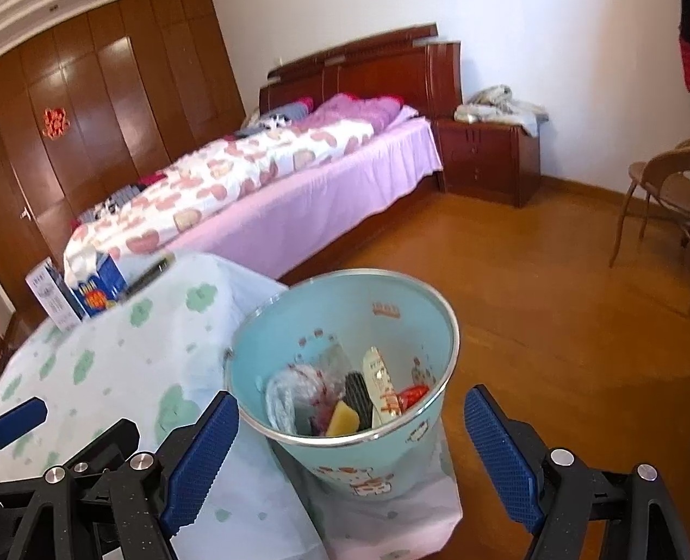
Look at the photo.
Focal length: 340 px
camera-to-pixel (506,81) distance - 159cm
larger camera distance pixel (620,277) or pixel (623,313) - pixel (620,277)
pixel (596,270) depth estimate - 112cm
